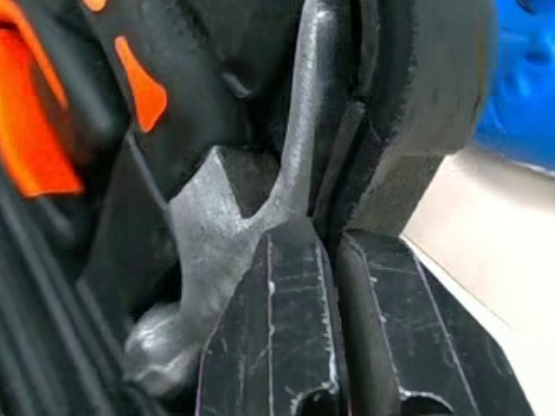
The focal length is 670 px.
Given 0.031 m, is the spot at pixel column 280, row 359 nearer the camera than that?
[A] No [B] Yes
A
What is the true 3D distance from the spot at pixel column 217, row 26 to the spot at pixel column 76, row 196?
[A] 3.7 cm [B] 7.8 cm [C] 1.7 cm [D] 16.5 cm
B
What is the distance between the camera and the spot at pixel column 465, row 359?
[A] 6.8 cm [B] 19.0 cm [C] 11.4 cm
A
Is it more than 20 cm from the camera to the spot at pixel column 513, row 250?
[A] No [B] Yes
B
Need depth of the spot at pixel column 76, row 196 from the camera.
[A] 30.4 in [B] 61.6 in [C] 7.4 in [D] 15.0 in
C
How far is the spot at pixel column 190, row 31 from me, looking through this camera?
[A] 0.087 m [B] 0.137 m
B
